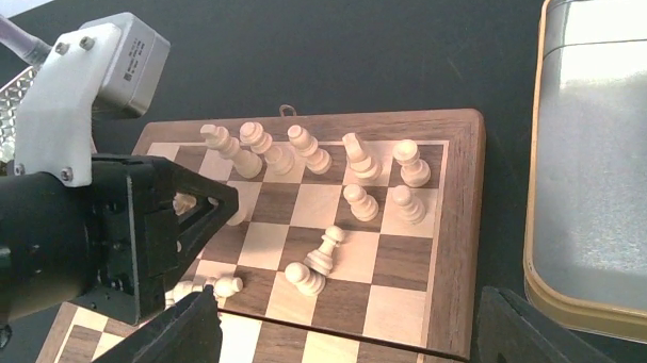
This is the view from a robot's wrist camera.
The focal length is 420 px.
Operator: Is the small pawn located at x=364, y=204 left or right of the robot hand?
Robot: right
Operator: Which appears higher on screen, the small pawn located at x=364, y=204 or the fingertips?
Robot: the small pawn located at x=364, y=204
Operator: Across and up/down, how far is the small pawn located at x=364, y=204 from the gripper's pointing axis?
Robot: right by 0.4 inches / down by 2.0 inches
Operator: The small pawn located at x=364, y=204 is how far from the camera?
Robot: approximately 9.4 inches
